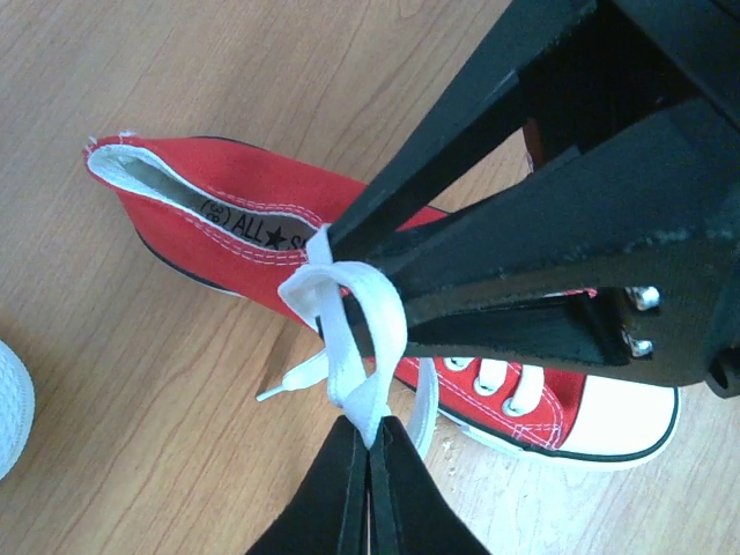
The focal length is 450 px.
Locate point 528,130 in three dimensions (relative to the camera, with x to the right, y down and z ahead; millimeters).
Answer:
(34, -31, 93)

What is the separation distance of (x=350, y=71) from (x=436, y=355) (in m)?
0.186

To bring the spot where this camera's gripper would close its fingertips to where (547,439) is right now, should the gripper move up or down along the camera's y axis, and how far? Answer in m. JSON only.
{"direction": "down", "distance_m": 0.029}

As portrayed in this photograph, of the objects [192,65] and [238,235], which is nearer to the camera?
[238,235]

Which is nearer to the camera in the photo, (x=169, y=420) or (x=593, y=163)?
(x=593, y=163)

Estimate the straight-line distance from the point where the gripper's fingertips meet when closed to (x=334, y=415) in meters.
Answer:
0.119

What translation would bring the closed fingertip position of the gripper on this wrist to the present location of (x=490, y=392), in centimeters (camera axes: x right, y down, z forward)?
(4.6, 0.8, 7.5)

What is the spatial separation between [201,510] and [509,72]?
0.676 ft

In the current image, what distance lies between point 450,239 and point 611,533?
21.5cm

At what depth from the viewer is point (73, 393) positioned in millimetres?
199

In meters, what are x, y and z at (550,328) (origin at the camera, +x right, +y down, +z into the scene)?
(0.041, 0.011, 0.100)

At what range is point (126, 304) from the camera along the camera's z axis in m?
0.207

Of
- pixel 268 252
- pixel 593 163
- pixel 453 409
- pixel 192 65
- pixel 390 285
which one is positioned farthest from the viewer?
pixel 192 65

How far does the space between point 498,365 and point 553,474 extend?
0.296 feet

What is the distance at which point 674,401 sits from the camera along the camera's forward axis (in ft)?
0.606

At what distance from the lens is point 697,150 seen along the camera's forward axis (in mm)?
55

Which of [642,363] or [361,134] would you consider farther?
[361,134]

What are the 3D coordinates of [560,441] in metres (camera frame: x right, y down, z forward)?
(0.077, 0.064, 0.178)

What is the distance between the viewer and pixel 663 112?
0.059 m

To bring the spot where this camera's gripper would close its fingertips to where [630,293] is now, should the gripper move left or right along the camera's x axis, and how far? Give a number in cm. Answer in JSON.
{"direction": "right", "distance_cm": 4.8}

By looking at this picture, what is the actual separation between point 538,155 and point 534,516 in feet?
0.611

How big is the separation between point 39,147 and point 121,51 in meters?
0.062

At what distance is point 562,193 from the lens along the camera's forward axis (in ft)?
0.215

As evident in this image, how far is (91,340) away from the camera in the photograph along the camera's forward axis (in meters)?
0.203

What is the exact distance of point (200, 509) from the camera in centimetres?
19.7

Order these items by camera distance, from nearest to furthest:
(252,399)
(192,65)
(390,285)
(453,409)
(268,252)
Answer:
1. (390,285)
2. (268,252)
3. (453,409)
4. (252,399)
5. (192,65)

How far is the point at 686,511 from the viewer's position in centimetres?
22.1
